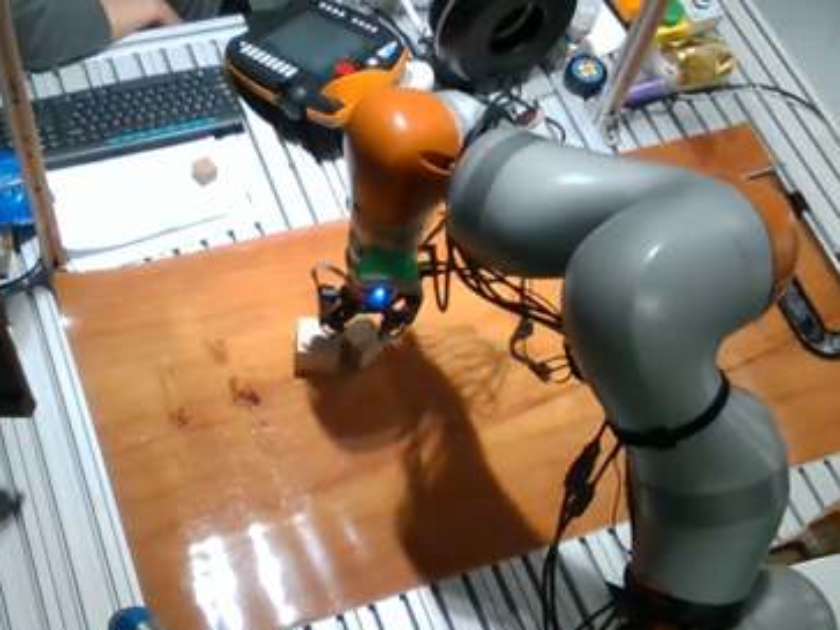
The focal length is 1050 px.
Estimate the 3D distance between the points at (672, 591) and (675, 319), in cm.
26.6
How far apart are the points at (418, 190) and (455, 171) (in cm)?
11.9
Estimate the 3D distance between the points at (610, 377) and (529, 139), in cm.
27.1
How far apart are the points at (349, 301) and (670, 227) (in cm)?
61.5
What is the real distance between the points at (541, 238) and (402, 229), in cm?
27.3
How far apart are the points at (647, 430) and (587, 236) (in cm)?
19.2
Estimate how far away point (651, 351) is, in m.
0.82
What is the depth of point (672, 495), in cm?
91.2
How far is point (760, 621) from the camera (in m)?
0.96
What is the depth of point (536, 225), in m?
0.95
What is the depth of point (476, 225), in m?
0.99
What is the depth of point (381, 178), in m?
1.12
